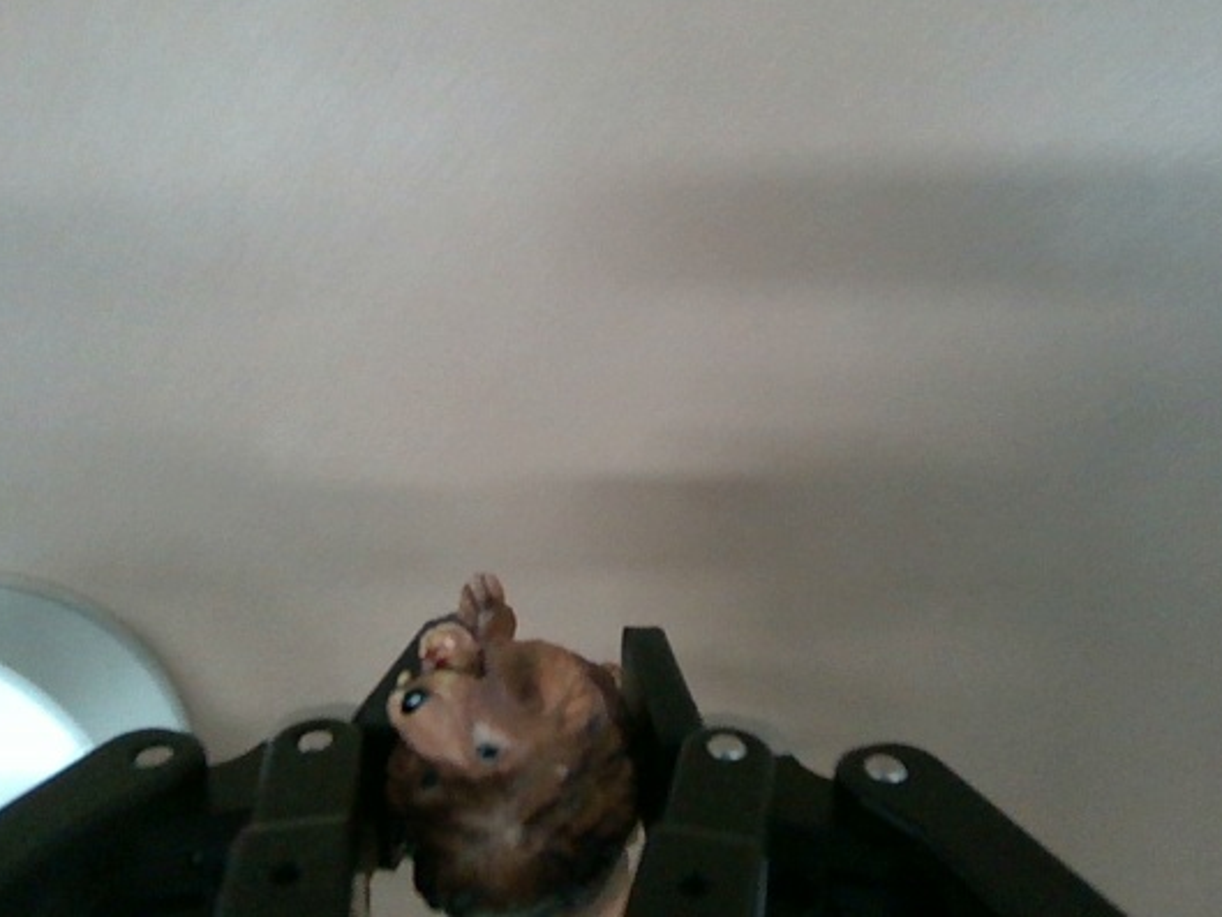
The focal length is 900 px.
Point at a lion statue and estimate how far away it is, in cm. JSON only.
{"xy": [511, 772], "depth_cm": 11.3}
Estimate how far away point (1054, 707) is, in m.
0.26
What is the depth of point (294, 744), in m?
0.12
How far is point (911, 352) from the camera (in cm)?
24.1
